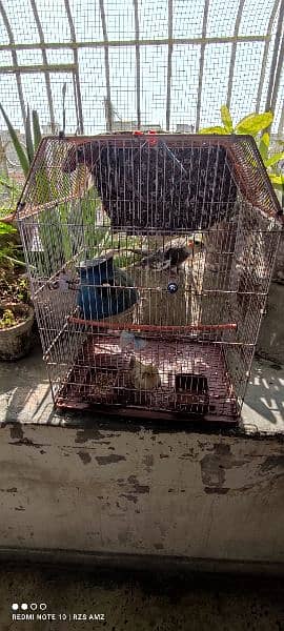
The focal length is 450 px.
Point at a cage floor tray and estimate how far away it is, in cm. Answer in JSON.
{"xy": [167, 399], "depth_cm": 98.3}
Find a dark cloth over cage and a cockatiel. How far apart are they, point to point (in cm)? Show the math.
Dark cloth over cage: pixel (162, 184), depth: about 103.7 cm
Cockatiel: pixel (173, 253), depth: about 111.5 cm
Difference across the image: about 15.3 cm
Depth difference = 111.5 - 103.7 = 7.8 cm
Distance = sqrt(difference across the image^2 + depth difference^2) = sqrt(15.3^2 + 7.8^2) = 17.2 cm
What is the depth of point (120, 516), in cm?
108.6
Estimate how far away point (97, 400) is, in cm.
97.9
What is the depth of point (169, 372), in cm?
101.4
